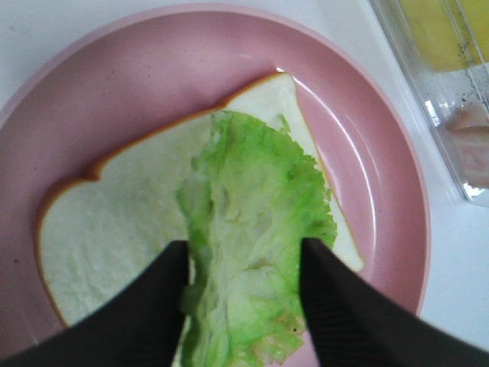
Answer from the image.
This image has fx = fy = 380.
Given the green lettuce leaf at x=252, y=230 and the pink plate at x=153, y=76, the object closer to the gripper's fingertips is the green lettuce leaf.
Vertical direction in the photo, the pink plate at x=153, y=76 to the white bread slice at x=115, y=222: down.
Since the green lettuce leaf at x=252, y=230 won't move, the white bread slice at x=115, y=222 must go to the right in the image to meet it.
